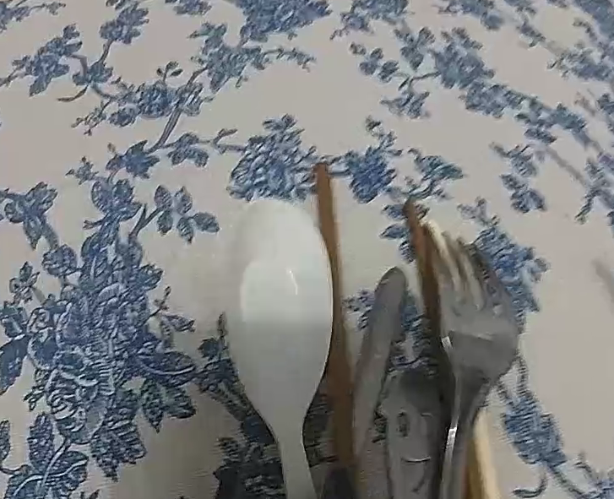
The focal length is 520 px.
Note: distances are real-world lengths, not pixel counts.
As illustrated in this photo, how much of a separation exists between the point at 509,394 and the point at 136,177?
14.4 centimetres

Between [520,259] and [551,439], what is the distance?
0.208 ft

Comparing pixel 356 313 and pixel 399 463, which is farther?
pixel 356 313

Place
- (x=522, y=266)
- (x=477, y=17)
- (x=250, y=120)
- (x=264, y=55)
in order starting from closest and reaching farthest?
(x=522, y=266) < (x=250, y=120) < (x=264, y=55) < (x=477, y=17)

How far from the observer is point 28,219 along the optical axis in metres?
0.168

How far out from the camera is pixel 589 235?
18.2 centimetres

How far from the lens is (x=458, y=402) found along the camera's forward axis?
13.0cm

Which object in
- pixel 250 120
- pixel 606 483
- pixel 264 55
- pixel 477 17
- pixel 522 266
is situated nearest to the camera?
pixel 606 483

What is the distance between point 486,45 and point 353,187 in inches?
5.17

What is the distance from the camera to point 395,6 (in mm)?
257

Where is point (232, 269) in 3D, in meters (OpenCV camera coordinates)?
(-0.022, 0.006, 0.155)

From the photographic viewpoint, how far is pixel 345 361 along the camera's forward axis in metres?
0.147

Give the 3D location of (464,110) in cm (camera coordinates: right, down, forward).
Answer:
(6.7, -6.2, 21.2)

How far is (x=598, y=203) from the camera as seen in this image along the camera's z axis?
0.192m

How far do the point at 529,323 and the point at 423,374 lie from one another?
0.140 ft

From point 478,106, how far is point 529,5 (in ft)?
0.436

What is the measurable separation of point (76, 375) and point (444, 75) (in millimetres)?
195

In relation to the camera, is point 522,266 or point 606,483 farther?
point 522,266

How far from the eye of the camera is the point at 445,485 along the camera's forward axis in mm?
125

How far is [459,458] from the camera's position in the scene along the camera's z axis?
126mm

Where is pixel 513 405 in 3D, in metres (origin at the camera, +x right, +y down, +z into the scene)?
(0.063, 0.045, 0.143)

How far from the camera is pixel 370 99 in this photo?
0.689 feet

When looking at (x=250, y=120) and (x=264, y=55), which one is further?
(x=264, y=55)
